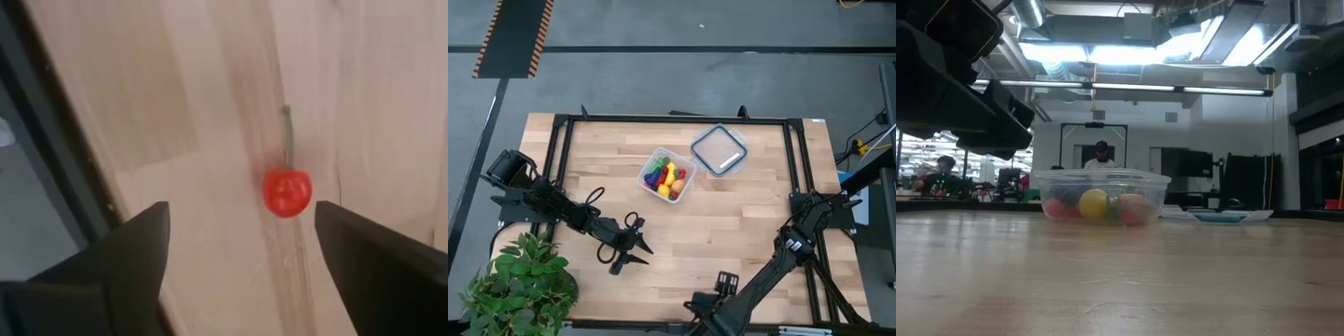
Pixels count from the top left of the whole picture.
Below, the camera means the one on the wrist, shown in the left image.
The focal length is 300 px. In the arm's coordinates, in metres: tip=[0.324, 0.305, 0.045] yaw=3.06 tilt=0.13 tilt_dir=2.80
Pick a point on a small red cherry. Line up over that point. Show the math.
Small red cherry: pixel (287, 192)
Where the gripper would land: (224, 161)
Gap right in the image ≈ 0.031 m
Gap up in the image ≈ -0.014 m
Image right, in the arm's axes = (cos(yaw), sin(yaw)) = (cos(3.06), sin(3.06)) = (-0.997, 0.082)
Image up, in the arm's axes = (-sin(yaw), cos(yaw)) = (-0.082, -0.997)
Move = gap right * image right + gap up * image up = 0.031 * (-0.997, 0.082) + (-0.014) * (-0.082, -0.997) = (-0.030, 0.017) m
New position = tip + move = (0.324, 0.305) + (-0.030, 0.017) = (0.294, 0.322) m
Distance to move = sqrt((-0.030)^2 + 0.017^2) = 0.034 m
Lined up to begin with (within 0.02 m)? 0.034 >= 0.02, so no
